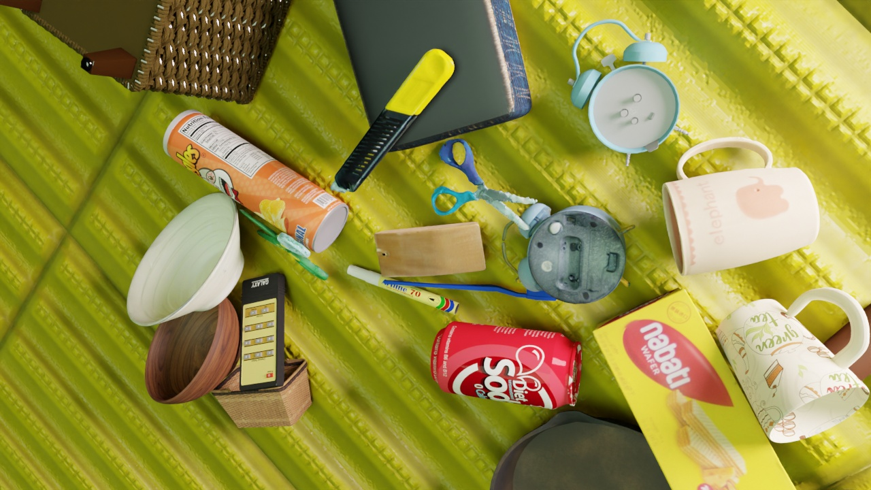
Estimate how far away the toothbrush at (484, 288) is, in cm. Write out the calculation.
Edge pixels: (385, 279), (555, 298)
Physical size across the line of sight ≈ 18.0 cm
Size in the image = √((555 - 385)² + (298 - 279)²) = 171 px
Focal length ≈ 620 px
Distance = focal length · physical size / size in the image = 620 · 18.0 / 171 = 65.3 cm
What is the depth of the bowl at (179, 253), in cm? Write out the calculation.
Edge pixels: (232, 200), (134, 323)
Physical size across the line of sight ≈ 18.4 cm
Size in the image = √((232 - 134)² + (323 - 200)²) = 157 px
Distance = focal length · physical size / size in the image = 620 · 18.4 / 157 = 72.7 cm
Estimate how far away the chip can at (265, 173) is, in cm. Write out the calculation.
Edge pixels: (169, 124), (339, 234)
Physical size across the line of sight ≈ 22.5 cm
Size in the image = √((339 - 169)² + (234 - 124)²) = 202 px
Distance = focal length · physical size / size in the image = 620 · 22.5 / 202 = 69.1 cm
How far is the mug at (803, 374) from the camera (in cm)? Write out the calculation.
Edge pixels: (759, 299), (819, 433)
Physical size across the line of sight ≈ 11.9 cm
Size in the image = √((819 - 759)² + (433 - 299)²) = 147 px
Distance = focal length · physical size / size in the image = 620 · 11.9 / 147 = 50.2 cm
